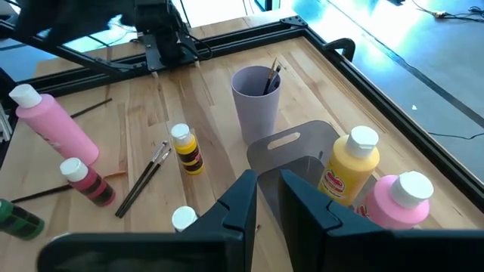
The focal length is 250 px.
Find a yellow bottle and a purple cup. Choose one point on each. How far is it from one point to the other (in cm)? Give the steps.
Yellow bottle: at (353, 162), depth ≈ 25.3 cm
Purple cup: at (255, 105), depth ≈ 35.5 cm
Difference in the image plane ≈ 12.1 cm
Depth difference = 35.5 - 25.3 = 10.2 cm
Total distance = √(difference in the image plane² + depth difference²) = √(12.1² + 10.2²) = 15.8 cm
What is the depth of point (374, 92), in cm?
50.2
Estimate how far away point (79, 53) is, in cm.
51.8
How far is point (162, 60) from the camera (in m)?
0.59
